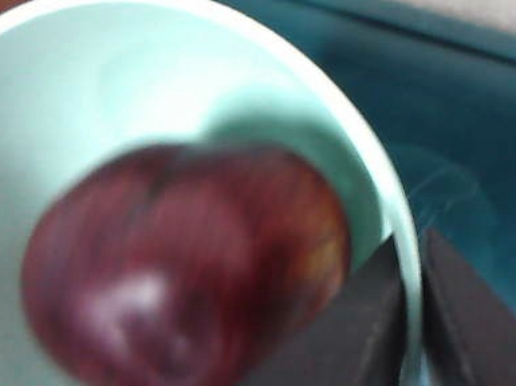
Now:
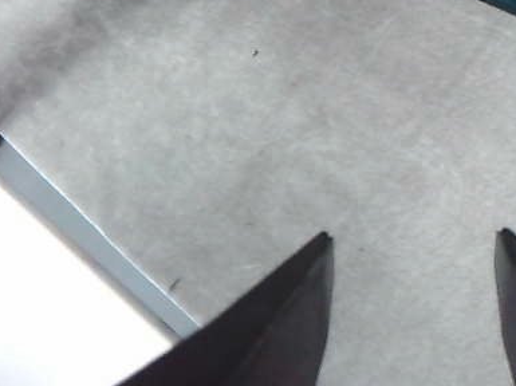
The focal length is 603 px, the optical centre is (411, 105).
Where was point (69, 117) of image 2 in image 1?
out of view
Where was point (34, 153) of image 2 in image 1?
out of view
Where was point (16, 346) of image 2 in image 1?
out of view
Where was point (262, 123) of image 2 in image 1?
out of view
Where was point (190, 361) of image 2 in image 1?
on the gripper
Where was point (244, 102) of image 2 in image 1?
out of view
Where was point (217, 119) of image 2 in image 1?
out of view
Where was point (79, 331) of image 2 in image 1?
out of view
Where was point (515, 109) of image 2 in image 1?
out of view
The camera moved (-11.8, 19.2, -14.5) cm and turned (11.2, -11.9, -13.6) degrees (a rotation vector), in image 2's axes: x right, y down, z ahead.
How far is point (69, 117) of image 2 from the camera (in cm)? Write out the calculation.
In image 1: out of view, so can't triangulate
Depth by eye: about 44.3 cm
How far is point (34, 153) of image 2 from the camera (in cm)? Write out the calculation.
In image 1: out of view, so can't triangulate
Depth by eye: about 43.7 cm
